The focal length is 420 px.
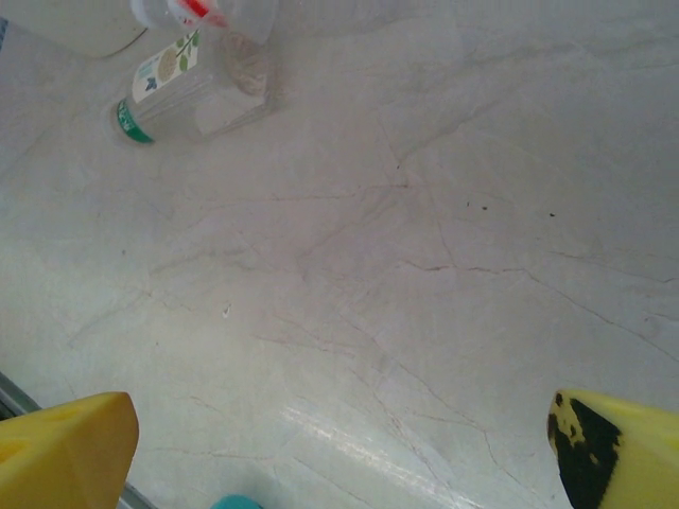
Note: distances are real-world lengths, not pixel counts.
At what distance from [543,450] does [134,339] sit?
1.034 feet

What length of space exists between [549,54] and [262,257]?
21.4cm

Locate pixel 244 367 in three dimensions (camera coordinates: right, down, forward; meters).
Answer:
(-0.064, 0.079, 0.295)

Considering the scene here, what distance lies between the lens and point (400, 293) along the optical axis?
24.6cm

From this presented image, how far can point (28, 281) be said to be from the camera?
1.483ft

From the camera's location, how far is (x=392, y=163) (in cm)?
26.0

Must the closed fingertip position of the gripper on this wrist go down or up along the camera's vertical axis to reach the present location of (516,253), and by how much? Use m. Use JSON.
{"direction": "up", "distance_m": 0.036}

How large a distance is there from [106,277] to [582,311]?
1.247 ft

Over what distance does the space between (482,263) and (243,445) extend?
0.20 meters

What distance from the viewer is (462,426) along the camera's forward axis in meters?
0.22

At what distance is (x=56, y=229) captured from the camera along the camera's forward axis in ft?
1.43

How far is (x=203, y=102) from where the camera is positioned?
0.922ft

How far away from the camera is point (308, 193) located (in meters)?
0.29

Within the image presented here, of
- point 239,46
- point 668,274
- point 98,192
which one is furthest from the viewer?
point 98,192

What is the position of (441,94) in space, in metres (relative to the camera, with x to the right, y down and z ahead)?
(0.065, -0.097, 0.249)

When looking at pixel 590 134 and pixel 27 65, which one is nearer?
pixel 590 134

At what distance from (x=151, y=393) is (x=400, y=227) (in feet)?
0.80

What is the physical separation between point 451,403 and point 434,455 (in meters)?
0.03

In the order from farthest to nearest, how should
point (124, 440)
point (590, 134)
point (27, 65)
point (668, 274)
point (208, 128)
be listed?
point (27, 65) > point (208, 128) > point (590, 134) > point (668, 274) > point (124, 440)

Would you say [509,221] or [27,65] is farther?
[27,65]

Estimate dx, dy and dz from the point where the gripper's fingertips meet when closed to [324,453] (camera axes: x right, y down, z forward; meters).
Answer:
(-0.008, 0.087, 0.165)

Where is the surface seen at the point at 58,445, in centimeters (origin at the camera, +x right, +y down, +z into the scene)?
(-4.6, 3.2, 7.0)

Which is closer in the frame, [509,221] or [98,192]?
[509,221]

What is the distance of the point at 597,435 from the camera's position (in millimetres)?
76

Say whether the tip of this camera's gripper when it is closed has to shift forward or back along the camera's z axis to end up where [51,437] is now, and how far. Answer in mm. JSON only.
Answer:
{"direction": "back", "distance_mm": 23}

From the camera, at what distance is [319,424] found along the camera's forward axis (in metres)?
0.26

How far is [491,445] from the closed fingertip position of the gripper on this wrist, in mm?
157
